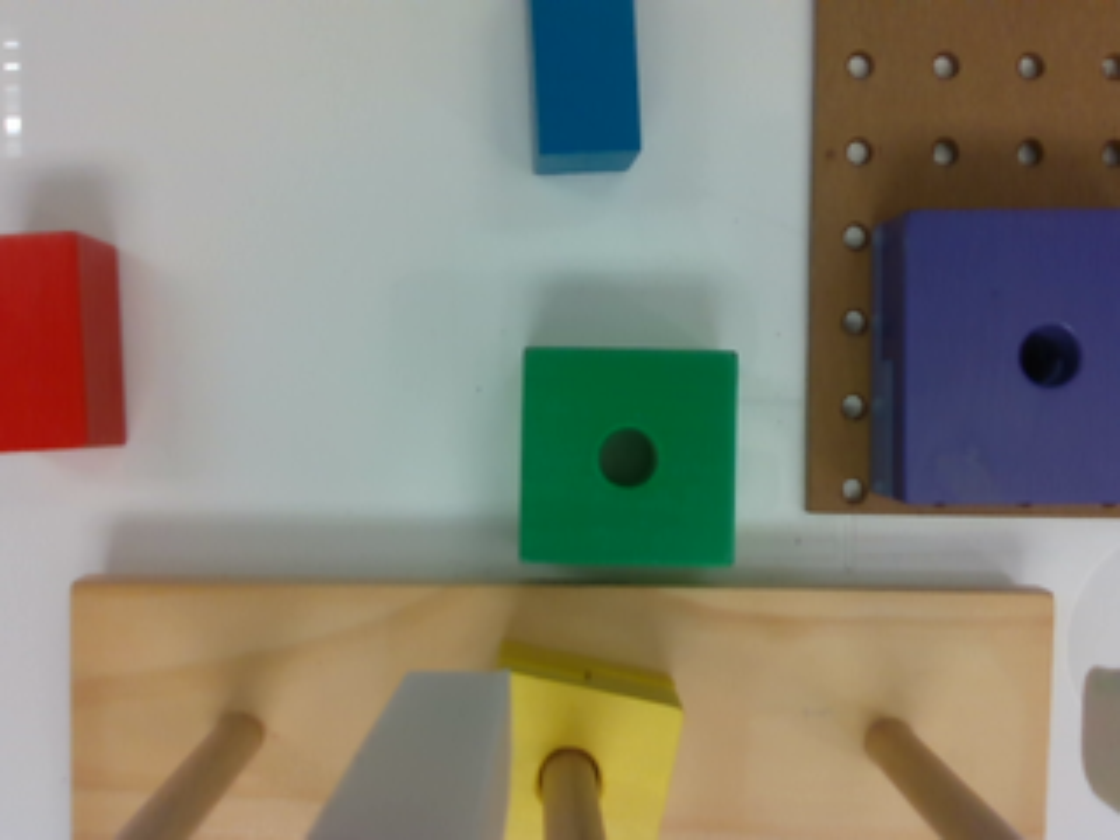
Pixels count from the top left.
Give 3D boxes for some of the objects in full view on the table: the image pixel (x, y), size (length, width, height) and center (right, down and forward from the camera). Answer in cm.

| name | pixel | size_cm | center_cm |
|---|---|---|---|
| green block | [628, 456] | [5.9, 5.9, 3.0] | [1.9, 1.0, 31.0] |

